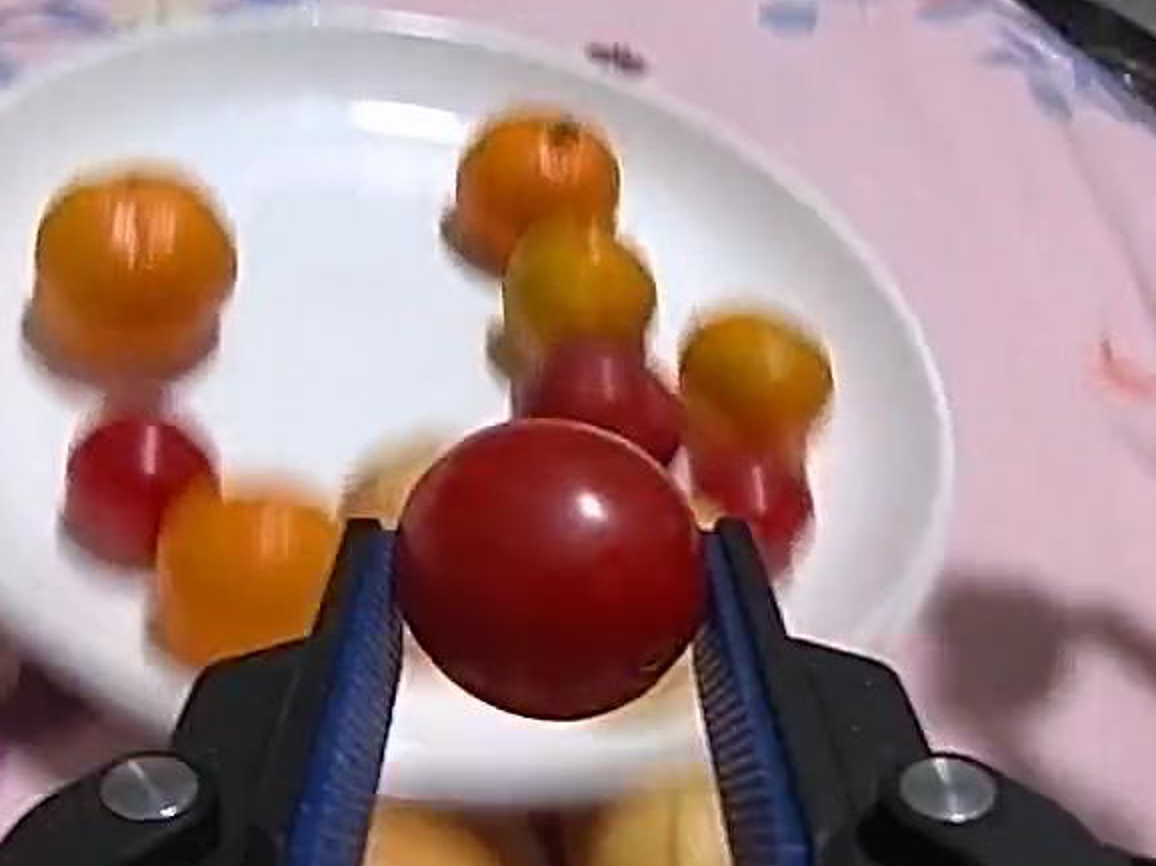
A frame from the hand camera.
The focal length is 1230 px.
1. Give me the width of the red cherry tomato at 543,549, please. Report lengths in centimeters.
2.9 centimeters
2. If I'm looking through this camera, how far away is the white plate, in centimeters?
36.6 centimeters
